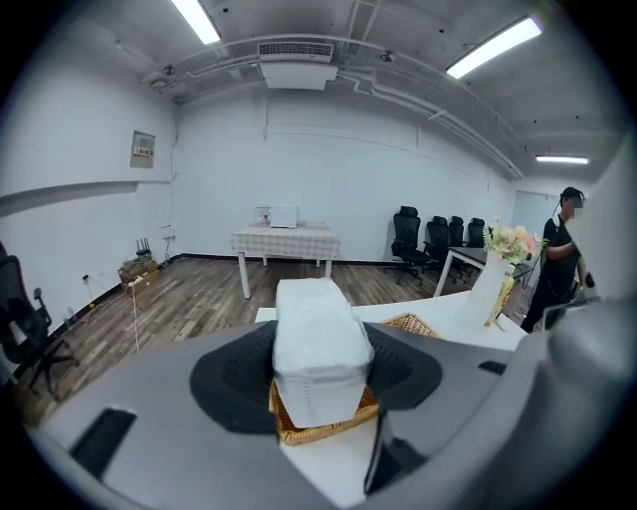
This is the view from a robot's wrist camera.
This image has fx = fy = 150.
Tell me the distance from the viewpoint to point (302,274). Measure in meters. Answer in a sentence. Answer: Point (302,274) is at a depth of 2.18 metres.
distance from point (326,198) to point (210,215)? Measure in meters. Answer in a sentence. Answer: A straight line from point (326,198) to point (210,215) would be 1.97 metres long.
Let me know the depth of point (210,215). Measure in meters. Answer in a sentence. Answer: Relative to the camera, point (210,215) sits at a depth of 2.19 metres.
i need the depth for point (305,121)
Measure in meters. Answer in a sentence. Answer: The distance from the camera to point (305,121) comes out to 1.87 metres.
